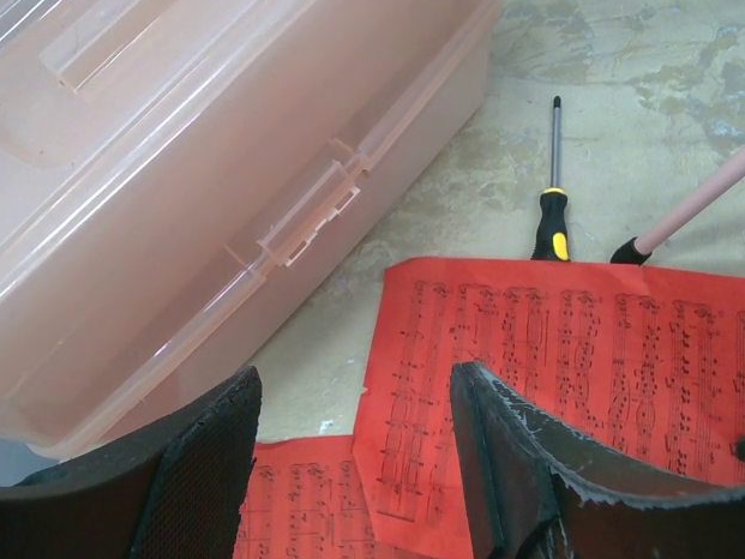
**If the image were mirrored left to right before planning, on which side, left or right, would the screwdriver at <550, 239> appear?**
left

**If the screwdriver at <550, 239> slid straight toward the gripper, which way would it move across this image, right or left?**
left

